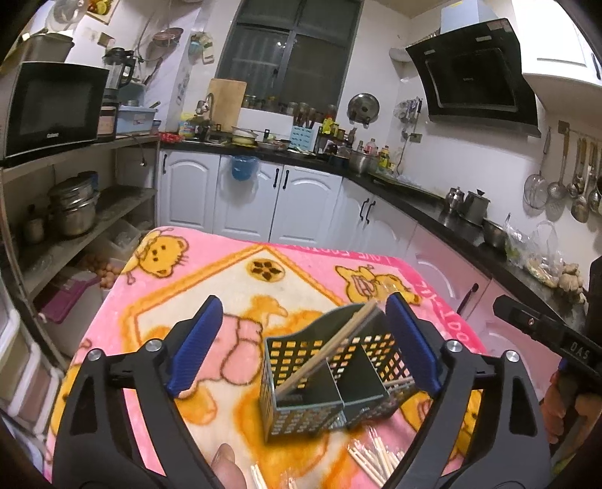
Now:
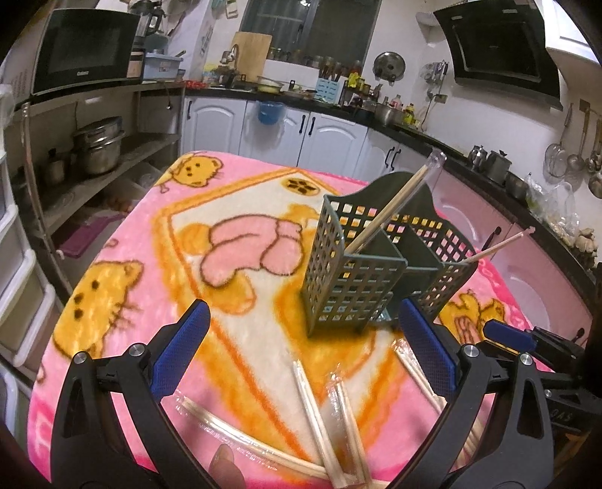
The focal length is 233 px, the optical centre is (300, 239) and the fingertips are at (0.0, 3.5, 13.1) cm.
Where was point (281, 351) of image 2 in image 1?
[240, 456]
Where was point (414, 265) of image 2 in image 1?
[355, 397]
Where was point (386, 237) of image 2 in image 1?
[329, 371]
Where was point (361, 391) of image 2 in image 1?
[313, 486]
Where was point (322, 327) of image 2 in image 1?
[276, 437]
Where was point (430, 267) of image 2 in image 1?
[372, 395]
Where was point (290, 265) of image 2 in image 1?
[249, 373]
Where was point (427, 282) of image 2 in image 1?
[373, 403]
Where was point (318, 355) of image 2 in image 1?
[273, 458]
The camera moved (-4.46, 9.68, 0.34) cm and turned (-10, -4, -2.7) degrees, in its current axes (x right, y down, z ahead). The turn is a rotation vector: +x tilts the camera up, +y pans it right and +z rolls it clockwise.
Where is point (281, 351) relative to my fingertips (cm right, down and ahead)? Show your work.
Match in image 1: (240, 456)
Lens distortion: too large to triangulate
Estimated depth ≈ 20.2 cm
Right of the camera ≈ -1.8 cm
Down from the camera ≈ 10.6 cm
From the fingertips = (right, down, depth) - fingertips = (-1.8, 10.6, 20.2) - (0.0, 3.5, 13.1) = (-1.8, 7.1, 7.1) cm
Would closing now pinch that exact spot? no
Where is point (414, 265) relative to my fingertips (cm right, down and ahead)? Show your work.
Match in image 1: (355, 397)
Lens distortion: too large to triangulate
Estimated depth ≈ 22.8 cm
Right of the camera ≈ 12.2 cm
Down from the camera ≈ 2.8 cm
From the fingertips = (right, down, depth) - fingertips = (12.2, 2.8, 22.8) - (0.0, 3.5, 13.1) = (12.2, -0.7, 9.7) cm
Would closing now pinch that exact spot? no
